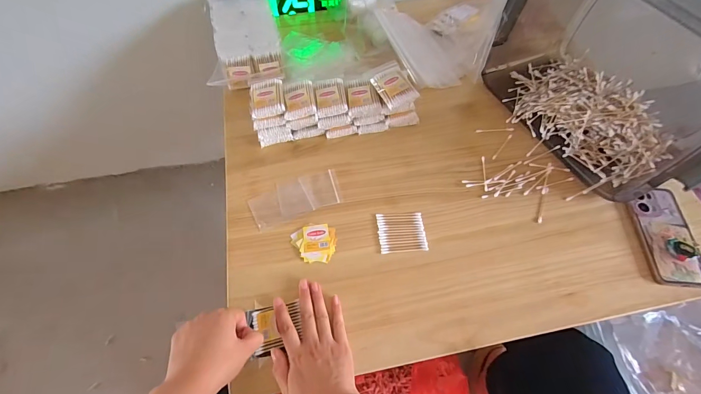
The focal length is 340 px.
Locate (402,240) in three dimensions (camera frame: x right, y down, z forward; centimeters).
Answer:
(8.1, 6.7, 52.1)

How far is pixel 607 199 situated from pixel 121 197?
1.33 metres

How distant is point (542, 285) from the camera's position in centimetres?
49.0

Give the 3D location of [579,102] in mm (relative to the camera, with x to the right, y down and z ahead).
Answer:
(392, -161, 573)

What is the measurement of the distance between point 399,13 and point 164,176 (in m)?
0.92

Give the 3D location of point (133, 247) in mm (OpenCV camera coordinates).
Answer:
(-690, 162, 1067)

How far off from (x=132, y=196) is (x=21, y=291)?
38.1 cm

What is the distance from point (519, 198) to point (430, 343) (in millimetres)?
281

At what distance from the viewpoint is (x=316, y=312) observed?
1.508ft

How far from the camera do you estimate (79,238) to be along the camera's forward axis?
1071 millimetres

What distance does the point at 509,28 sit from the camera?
2.050ft

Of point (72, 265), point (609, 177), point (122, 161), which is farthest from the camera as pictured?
point (122, 161)

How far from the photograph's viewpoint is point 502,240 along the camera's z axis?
0.52m

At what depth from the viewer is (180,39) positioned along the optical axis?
4.723ft

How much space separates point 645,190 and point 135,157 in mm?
1782

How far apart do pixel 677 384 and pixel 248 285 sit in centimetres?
105.4

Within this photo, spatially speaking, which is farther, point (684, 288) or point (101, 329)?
point (101, 329)

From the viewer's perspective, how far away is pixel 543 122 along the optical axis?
24.25 inches

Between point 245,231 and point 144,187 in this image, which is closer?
point 245,231

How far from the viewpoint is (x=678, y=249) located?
1.631ft

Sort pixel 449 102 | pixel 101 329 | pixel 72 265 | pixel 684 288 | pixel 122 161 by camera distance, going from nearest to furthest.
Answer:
pixel 684 288 → pixel 449 102 → pixel 101 329 → pixel 72 265 → pixel 122 161

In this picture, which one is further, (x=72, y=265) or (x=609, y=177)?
(x=72, y=265)

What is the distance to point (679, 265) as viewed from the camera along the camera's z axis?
0.49 meters
